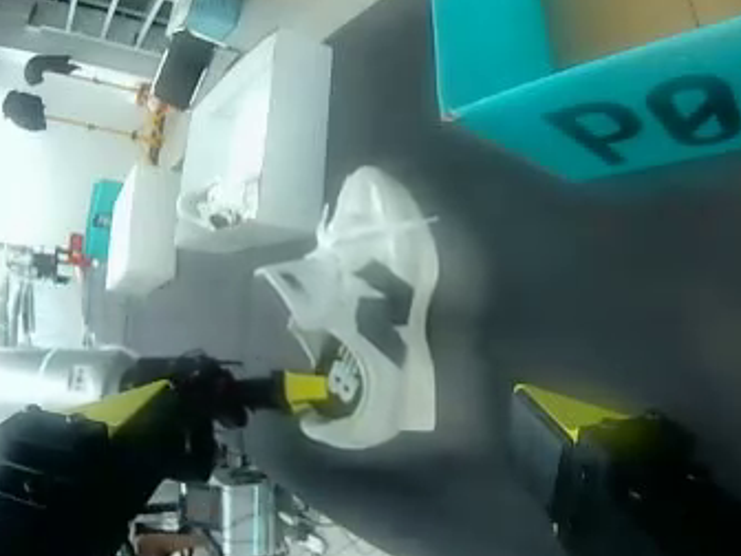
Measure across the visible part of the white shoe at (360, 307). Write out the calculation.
Actual size: about 23.2 cm
Edge pixels: (333, 208), (396, 433)
Apparent size = sqrt((396 - 333)^2 + (433 - 208)^2) = 234 px
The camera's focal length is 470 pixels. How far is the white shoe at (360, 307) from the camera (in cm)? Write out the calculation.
Depth = focal length * actual size / apparent size = 470 * 23.2 / 234 = 46.6 cm
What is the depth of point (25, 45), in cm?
380.7
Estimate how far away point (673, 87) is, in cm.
18.0
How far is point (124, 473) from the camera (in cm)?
8.5
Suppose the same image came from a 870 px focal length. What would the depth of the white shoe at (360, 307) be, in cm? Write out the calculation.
Depth = focal length * actual size / apparent size = 870 * 23.2 / 234 = 86.3 cm
